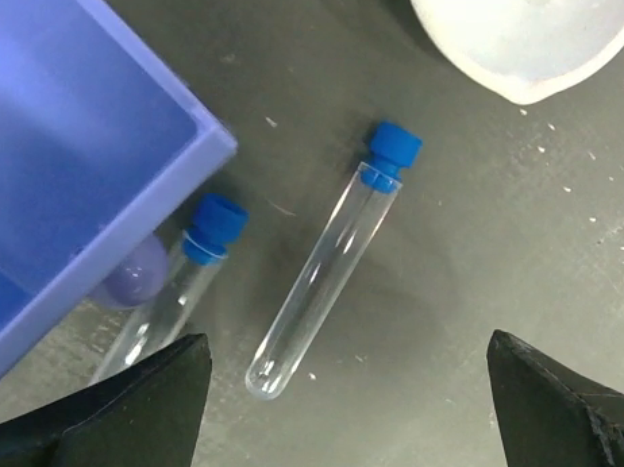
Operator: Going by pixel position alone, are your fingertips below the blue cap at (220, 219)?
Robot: Yes.
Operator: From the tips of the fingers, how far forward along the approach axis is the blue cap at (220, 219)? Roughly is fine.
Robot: About 2 cm along the axis.
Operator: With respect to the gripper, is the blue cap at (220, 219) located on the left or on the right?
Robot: Left, that's it.
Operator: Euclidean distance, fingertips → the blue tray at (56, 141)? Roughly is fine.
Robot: 9 cm in a straight line.
